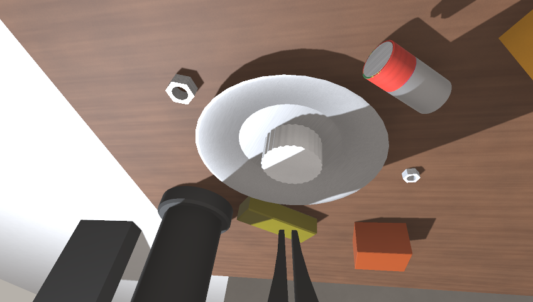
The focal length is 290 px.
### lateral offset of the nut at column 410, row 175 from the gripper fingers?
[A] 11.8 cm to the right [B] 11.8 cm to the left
[A]

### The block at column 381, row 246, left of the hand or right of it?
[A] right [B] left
[A]

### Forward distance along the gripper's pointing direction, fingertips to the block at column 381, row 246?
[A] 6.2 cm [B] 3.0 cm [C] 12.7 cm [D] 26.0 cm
[C]

